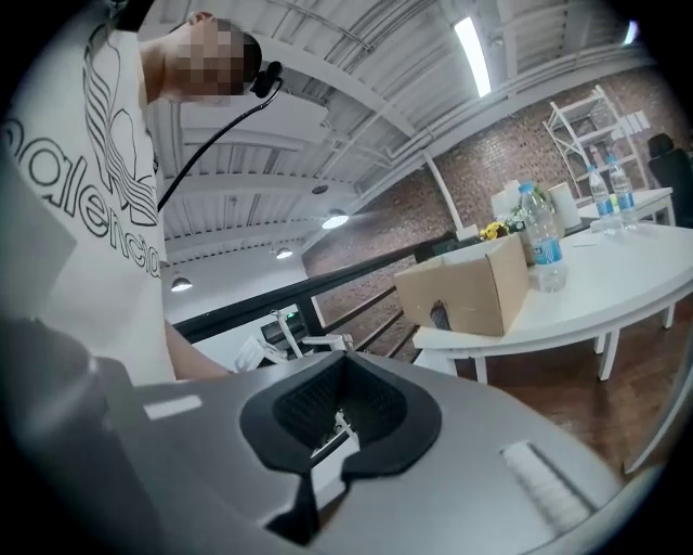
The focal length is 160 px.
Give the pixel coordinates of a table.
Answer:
[585,292]

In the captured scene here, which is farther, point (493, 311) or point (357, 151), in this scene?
point (357, 151)

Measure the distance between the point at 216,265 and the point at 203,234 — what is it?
4.132 feet

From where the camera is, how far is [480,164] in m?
1.835

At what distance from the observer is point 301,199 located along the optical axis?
3.086 m

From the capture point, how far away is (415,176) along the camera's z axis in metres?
2.636

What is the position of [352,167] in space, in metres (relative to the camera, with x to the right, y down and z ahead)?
(0.100, -2.043, 2.813)

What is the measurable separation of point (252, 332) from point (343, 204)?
386.8cm

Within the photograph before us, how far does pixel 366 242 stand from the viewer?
3.756m

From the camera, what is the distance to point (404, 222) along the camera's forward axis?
3037 millimetres

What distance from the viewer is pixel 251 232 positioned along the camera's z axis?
3402mm

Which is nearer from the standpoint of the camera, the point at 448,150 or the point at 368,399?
the point at 368,399

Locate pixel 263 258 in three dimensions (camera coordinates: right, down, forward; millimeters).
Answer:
(-2496, -469, 4576)

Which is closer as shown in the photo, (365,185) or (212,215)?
(212,215)

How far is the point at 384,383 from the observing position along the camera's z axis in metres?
0.069

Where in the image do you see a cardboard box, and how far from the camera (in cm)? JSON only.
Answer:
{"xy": [465, 287], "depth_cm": 23.3}

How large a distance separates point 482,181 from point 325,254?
4.138 meters

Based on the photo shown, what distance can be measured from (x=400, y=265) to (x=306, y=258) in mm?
3164

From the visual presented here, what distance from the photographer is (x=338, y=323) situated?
2.393 ft
